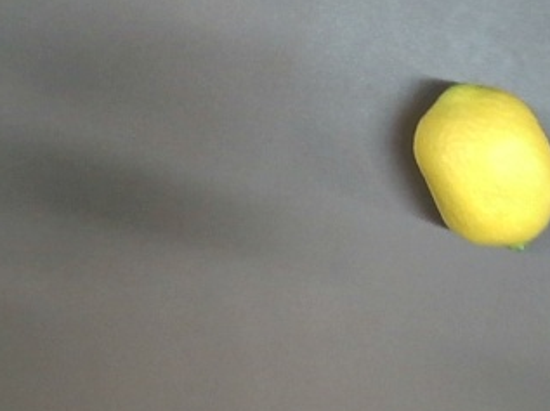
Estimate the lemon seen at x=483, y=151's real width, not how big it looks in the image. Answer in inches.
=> Close to 2.2 inches.
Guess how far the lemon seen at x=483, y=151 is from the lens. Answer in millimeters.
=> I'd estimate 304 millimeters.
